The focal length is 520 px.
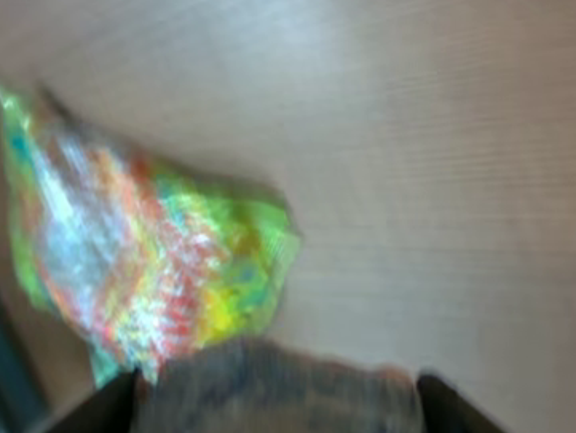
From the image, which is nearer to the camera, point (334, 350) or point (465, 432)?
point (465, 432)

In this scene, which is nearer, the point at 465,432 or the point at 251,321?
the point at 465,432

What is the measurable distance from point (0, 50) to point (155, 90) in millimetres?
122

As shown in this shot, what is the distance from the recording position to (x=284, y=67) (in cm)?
20.5

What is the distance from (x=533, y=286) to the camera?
19.1 cm

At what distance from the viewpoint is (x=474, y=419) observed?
0.074 m

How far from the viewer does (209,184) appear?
0.253 m

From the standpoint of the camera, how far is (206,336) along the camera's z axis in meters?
0.268

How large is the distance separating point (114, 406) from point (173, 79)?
187mm

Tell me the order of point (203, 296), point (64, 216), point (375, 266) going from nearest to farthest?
point (375, 266) → point (203, 296) → point (64, 216)

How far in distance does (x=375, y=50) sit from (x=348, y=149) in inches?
1.59

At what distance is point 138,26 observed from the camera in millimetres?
235

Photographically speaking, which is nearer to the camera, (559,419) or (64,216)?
(559,419)

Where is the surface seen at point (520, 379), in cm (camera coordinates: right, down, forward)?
(9.4, 6.5, 21.1)

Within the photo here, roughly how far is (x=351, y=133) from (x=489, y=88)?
53 mm

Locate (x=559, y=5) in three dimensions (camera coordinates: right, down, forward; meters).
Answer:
(0.079, -0.061, 0.149)

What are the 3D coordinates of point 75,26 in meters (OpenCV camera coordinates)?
(-0.107, -0.096, 0.256)

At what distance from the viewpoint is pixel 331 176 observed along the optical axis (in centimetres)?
21.6

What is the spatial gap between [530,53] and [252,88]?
0.107 metres

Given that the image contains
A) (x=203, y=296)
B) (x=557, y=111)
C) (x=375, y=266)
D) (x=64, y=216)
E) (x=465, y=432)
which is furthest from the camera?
(x=64, y=216)

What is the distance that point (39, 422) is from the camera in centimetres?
50.8

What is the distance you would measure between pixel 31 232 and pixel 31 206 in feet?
0.058

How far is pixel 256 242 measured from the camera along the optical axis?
243 mm
